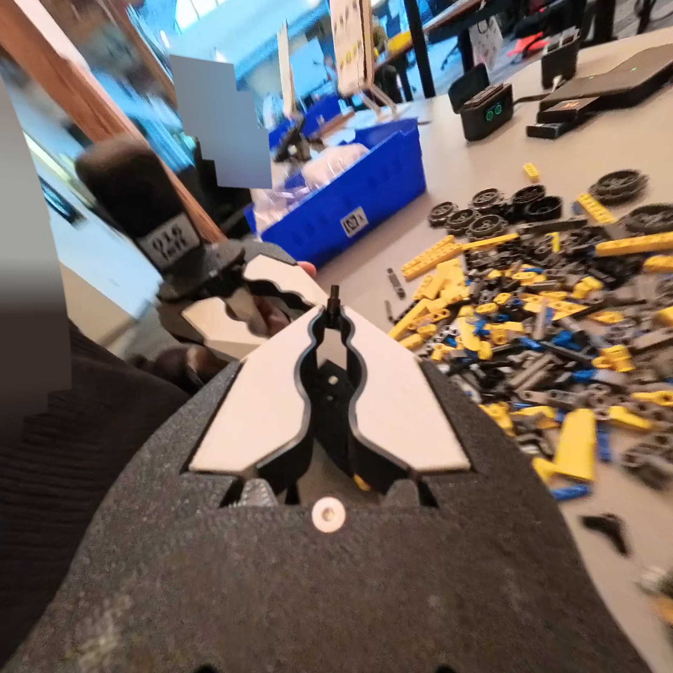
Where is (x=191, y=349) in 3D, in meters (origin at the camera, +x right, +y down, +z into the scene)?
(-0.158, 0.014, 0.309)

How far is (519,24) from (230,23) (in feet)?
15.84

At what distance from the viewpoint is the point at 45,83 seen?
4.041 ft

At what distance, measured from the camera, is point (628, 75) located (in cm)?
35.7

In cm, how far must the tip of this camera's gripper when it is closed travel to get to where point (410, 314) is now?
15.0

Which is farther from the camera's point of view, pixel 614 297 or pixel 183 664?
pixel 614 297

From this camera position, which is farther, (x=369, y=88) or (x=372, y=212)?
(x=369, y=88)

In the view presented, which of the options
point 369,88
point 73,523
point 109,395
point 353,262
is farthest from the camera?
point 369,88

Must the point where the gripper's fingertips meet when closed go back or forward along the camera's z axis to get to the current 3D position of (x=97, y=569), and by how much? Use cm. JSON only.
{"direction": "back", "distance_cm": 10.4}

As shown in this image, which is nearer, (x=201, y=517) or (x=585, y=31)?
(x=201, y=517)

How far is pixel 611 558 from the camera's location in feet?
0.42

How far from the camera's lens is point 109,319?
3.56 m

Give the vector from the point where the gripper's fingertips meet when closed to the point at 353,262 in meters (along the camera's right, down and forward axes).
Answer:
(0.025, -0.098, 0.277)

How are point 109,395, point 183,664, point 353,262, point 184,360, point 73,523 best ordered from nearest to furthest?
point 183,664 < point 73,523 < point 109,395 < point 184,360 < point 353,262

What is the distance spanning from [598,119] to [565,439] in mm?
446

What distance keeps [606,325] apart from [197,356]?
347 mm

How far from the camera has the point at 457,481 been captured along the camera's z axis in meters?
0.06

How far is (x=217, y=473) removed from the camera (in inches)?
2.49

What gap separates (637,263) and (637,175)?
0.383ft

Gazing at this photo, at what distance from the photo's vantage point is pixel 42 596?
0.449ft

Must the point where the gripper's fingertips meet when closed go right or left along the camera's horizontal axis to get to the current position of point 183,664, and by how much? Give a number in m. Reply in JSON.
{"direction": "left", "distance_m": 0.020}

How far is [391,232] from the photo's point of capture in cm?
43.3

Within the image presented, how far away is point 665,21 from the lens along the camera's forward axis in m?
2.01

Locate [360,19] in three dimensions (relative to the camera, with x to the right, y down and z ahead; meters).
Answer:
(0.075, -1.013, 0.901)

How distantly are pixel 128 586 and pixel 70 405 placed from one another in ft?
0.67

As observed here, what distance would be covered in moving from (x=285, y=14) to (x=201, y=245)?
6.84 m

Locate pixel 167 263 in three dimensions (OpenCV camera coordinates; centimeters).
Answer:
(-13.3, -5.7, 22.1)
